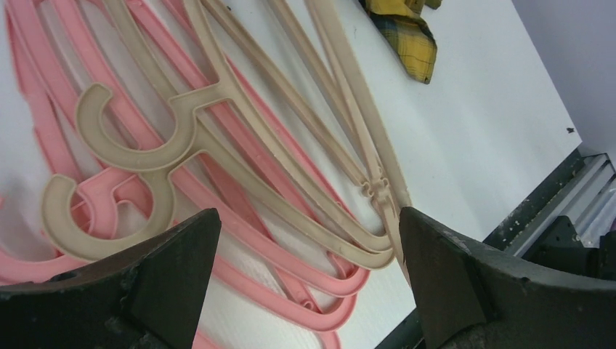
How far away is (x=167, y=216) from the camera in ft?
0.745

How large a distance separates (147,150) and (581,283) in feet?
0.791

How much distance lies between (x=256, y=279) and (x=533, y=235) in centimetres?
40.1

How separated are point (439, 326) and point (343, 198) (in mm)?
221

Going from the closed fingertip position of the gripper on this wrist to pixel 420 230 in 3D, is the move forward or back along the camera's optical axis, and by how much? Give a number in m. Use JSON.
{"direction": "back", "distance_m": 0.028}

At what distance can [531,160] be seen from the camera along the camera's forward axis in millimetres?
479

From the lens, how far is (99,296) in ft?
0.213

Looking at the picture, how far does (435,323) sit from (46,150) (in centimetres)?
27.5

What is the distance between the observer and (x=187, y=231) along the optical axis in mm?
112

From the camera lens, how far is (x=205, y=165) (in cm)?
26.1

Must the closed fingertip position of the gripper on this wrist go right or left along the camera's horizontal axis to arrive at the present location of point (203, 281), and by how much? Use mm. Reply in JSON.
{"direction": "left", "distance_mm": 42}

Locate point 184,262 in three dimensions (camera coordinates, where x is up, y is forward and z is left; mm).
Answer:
(-30, 108, 44)

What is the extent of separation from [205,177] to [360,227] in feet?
0.496

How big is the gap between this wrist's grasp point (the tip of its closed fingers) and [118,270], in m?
0.085

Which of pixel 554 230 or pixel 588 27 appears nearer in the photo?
pixel 554 230

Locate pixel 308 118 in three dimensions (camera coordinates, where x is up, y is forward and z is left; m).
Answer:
(0.057, 0.316, 0.005)

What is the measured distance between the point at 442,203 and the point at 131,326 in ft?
1.207

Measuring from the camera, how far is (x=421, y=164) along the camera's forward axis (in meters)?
0.382

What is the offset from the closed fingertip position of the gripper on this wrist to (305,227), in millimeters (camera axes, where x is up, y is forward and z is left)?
(-28, 134, 5)

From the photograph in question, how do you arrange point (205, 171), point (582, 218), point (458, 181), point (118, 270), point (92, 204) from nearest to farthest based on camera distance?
point (118, 270) → point (92, 204) → point (205, 171) → point (458, 181) → point (582, 218)

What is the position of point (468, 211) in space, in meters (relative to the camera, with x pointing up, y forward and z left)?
(-0.047, 0.401, -0.200)

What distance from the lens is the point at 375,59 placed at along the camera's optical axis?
0.383m

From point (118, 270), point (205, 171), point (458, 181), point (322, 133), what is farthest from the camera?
point (458, 181)

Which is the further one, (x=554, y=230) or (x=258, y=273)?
(x=554, y=230)

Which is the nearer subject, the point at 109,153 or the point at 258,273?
the point at 109,153

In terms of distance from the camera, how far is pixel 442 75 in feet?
1.409

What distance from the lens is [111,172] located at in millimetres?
223
